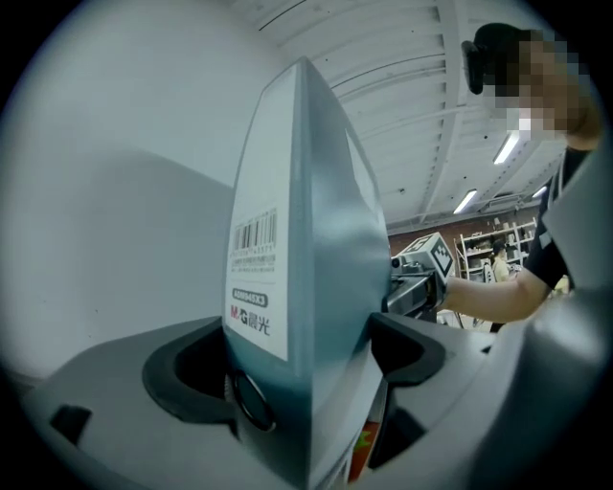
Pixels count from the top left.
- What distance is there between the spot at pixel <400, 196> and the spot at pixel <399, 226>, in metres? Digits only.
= 2.00
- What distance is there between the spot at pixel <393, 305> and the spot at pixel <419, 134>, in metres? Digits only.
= 2.29
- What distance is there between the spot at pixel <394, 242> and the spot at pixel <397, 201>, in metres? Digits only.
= 2.17
